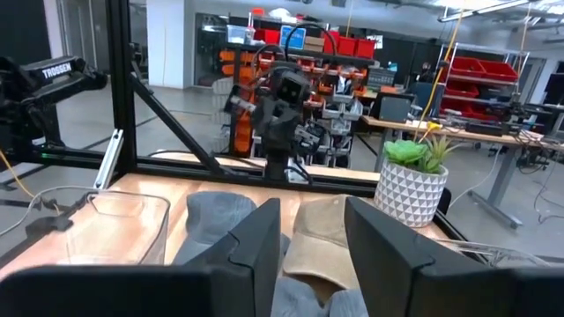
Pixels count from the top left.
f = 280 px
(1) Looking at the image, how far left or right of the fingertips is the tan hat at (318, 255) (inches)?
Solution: 1.5 in right
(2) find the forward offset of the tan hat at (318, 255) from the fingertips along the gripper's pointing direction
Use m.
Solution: 0.229 m
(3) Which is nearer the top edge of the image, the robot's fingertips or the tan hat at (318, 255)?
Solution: the robot's fingertips
